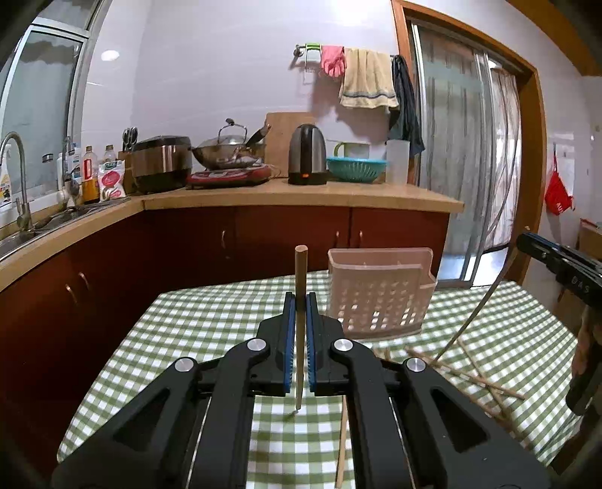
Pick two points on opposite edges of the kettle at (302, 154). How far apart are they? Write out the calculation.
Physical span: about 14.1 cm
Endpoints: (288, 154), (326, 154)
Apparent span = 326 - 288 = 38 px
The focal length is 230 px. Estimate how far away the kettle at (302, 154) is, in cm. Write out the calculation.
Depth = focal length * physical span / apparent span = 230 * 14.1 / 38 = 85.3 cm
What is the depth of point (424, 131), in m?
1.171
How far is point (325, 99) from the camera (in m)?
1.064
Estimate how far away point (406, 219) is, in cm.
70.0
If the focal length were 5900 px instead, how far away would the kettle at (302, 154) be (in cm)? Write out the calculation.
Depth = focal length * physical span / apparent span = 5900 * 14.1 / 38 = 2189.2 cm
